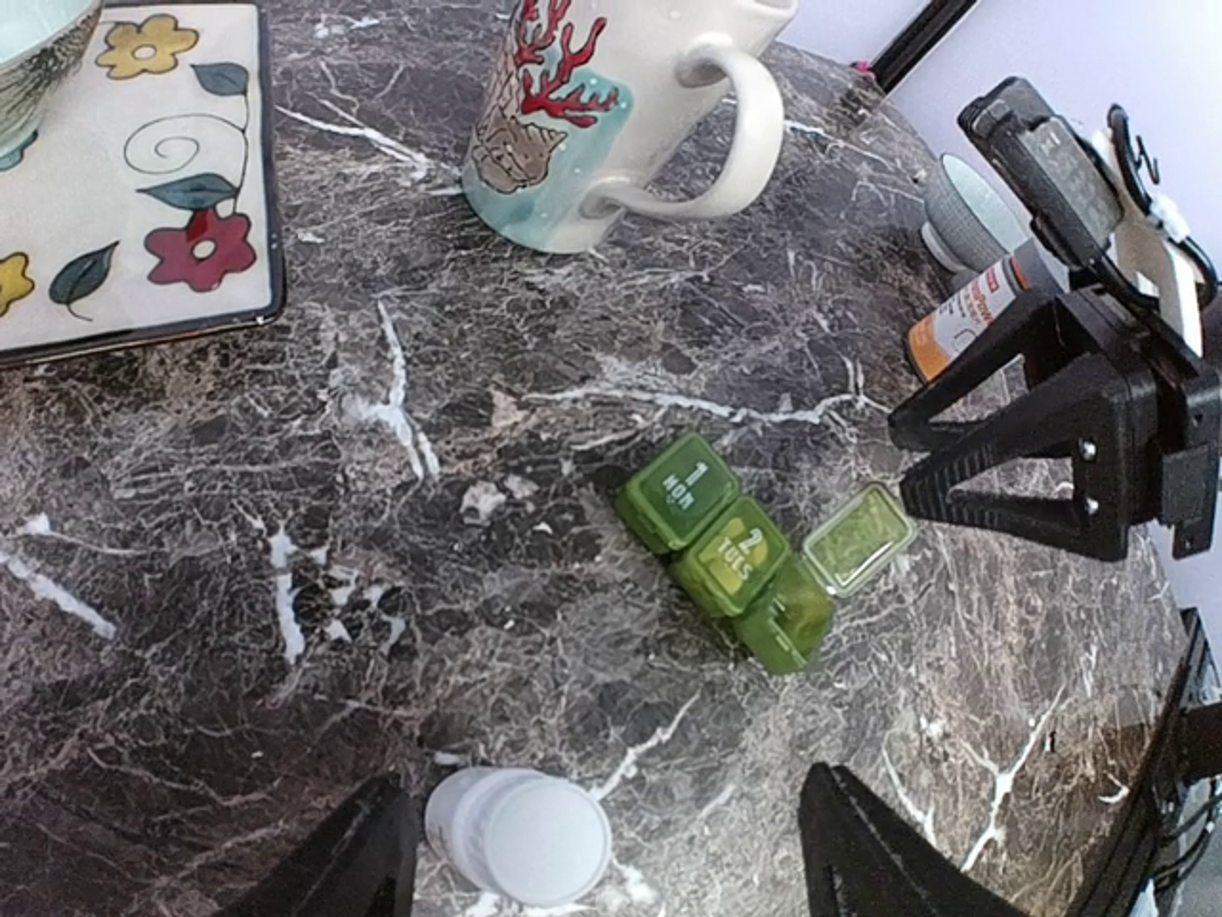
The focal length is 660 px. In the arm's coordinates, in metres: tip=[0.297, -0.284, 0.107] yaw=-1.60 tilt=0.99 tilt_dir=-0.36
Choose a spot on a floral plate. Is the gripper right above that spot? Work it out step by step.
Floral plate: pixel (134, 182)
Where the gripper would land: (530, 802)
Gap right in the image ≈ -0.154 m
Gap up in the image ≈ 0.187 m
Image right, in the arm's axes = (cos(yaw), sin(yaw)) = (cos(-1.60), sin(-1.60)) = (-0.029, -1.000)
Image up, in the arm's axes = (-sin(yaw), cos(yaw)) = (1.000, -0.029)
Move = gap right · image right + gap up · image up = -0.154 · (-0.029, -1.000) + 0.187 · (1.000, -0.029) = (0.191, 0.149) m
New position = tip + move = (0.297, -0.284) + (0.191, 0.149) = (0.488, -0.135) m
Distance to move = √(0.191² + 0.149²) = 0.242 m
Lined up (within 0.02 m)? 0.242 ≥ 0.02, so no
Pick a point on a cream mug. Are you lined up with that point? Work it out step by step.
Cream mug: pixel (611, 106)
Where the gripper would land: (530, 802)
Gap right in the image ≈ 0.009 m
Gap up in the image ≈ 0.201 m
Image right, in the arm's axes = (cos(yaw), sin(yaw)) = (cos(-1.60), sin(-1.60)) = (-0.029, -1.000)
Image up, in the arm's axes = (-sin(yaw), cos(yaw)) = (1.000, -0.029)
Move = gap right · image right + gap up · image up = 0.009 · (-0.029, -1.000) + 0.201 · (1.000, -0.029) = (0.201, -0.015) m
New position = tip + move = (0.297, -0.284) + (0.201, -0.015) = (0.498, -0.299) m
Distance to move = √(0.201² + (-0.015)²) = 0.202 m
Lined up (within 0.02 m)? 0.202 ≥ 0.02, so no
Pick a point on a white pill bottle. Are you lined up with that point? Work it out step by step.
White pill bottle: pixel (520, 837)
Where the gripper would land: (530, 802)
Gap right in the image ≈ -0.002 m
Gap up in the image ≈ -0.007 m
Image right, in the arm's axes = (cos(yaw), sin(yaw)) = (cos(-1.60), sin(-1.60)) = (-0.029, -1.000)
Image up, in the arm's axes = (-sin(yaw), cos(yaw)) = (1.000, -0.029)
Move = gap right · image right + gap up · image up = -0.002 · (-0.029, -1.000) + (-0.007) · (1.000, -0.029) = (-0.007, 0.002) m
New position = tip + move = (0.297, -0.284) + (-0.007, 0.002) = (0.290, -0.282) m
Distance to move = √((-0.007)² + 0.002²) = 0.007 m
Lined up (within 0.02 m)? 0.007 < 0.02, so yes
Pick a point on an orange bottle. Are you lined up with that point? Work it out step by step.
Orange bottle: pixel (965, 316)
Where the gripper would land: (530, 802)
Gap right in the image ≈ 0.249 m
Gap up in the image ≈ 0.228 m
Image right, in the arm's axes = (cos(yaw), sin(yaw)) = (cos(-1.60), sin(-1.60)) = (-0.029, -1.000)
Image up, in the arm's axes = (-sin(yaw), cos(yaw)) = (1.000, -0.029)
Move = gap right · image right + gap up · image up = 0.249 · (-0.029, -1.000) + 0.228 · (1.000, -0.029) = (0.221, -0.256) m
New position = tip + move = (0.297, -0.284) + (0.221, -0.256) = (0.518, -0.540) m
Distance to move = √(0.221² + (-0.256)²) = 0.338 m
Lined up (within 0.02 m)? 0.338 ≥ 0.02, so no
